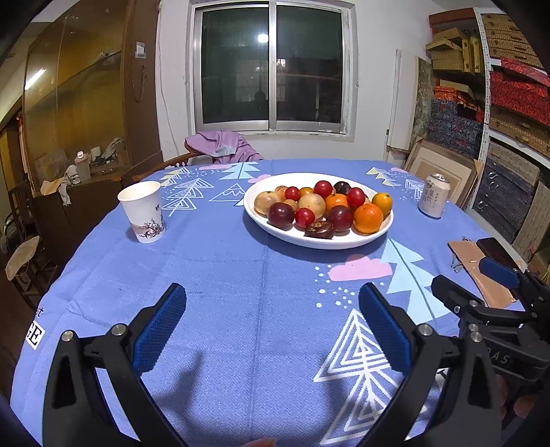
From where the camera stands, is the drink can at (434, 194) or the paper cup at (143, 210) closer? The paper cup.
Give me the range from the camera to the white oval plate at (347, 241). ~24 centimetres.
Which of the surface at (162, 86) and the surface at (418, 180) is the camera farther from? The surface at (162, 86).
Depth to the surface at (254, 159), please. ~98 centimetres.
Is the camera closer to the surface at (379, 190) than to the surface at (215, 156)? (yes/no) Yes.
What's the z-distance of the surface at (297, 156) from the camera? ~141 centimetres.
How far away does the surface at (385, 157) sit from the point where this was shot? ~141 centimetres.
